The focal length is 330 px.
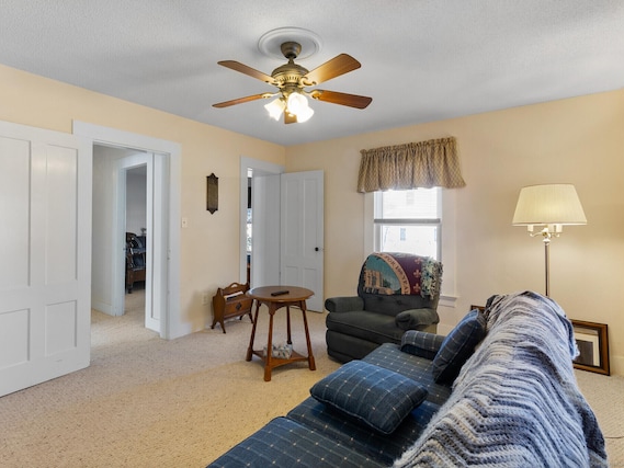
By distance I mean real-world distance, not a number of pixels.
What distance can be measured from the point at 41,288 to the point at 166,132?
1.92m

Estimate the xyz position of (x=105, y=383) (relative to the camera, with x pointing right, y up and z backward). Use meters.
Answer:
(-1.64, -1.19, -2.57)

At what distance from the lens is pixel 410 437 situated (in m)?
1.32

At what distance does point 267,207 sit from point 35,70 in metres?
3.28

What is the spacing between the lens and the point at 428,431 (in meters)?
0.76

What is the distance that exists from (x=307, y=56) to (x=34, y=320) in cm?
289

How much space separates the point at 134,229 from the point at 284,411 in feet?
20.2

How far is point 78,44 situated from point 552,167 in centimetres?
403

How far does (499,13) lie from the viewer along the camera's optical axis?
1.93m

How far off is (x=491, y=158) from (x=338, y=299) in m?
2.19

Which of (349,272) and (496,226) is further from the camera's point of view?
(349,272)

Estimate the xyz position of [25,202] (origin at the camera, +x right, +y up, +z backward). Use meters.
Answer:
(-2.20, 0.24, -2.45)

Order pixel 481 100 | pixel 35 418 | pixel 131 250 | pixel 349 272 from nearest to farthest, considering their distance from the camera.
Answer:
pixel 35 418 → pixel 481 100 → pixel 349 272 → pixel 131 250

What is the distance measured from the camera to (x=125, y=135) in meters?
3.15

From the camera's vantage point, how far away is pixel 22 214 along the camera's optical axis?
244 cm

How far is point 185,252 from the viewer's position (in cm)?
376

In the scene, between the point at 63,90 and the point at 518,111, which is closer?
the point at 63,90

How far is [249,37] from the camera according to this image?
2117 millimetres

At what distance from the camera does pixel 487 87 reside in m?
2.94

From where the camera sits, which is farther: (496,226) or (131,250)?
(131,250)

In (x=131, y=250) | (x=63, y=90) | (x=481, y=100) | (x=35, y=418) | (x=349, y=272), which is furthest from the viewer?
(x=131, y=250)

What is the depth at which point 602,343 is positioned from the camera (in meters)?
3.02

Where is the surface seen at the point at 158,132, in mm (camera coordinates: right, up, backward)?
(-1633, 1082, -3459)
